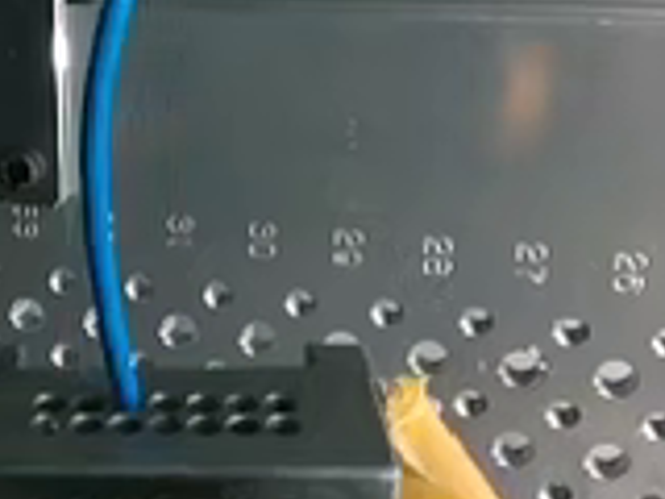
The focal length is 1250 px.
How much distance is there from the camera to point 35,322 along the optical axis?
1.021 ft

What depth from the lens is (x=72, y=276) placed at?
1.008 feet

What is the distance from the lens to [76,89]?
0.291 metres

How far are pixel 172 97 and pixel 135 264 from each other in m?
0.043

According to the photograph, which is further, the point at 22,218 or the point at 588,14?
the point at 22,218

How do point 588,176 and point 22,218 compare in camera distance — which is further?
point 22,218

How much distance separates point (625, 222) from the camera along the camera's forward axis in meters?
0.280

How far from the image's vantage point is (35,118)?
28.9 cm

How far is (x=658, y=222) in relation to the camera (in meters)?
0.279

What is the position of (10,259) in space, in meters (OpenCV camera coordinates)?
(-0.080, 0.003, 0.306)

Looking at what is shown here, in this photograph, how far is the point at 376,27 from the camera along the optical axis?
27.6 cm

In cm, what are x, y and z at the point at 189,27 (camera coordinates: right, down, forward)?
(-3.2, -5.0, 28.2)

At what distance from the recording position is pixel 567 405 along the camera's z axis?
295mm

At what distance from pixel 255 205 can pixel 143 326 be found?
1.69 inches

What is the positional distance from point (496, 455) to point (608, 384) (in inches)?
1.22

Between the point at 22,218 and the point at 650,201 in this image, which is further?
the point at 22,218

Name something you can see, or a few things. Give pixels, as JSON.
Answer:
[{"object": "blue cable", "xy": [97, 130]}]

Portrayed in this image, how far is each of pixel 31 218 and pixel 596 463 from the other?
5.68 inches
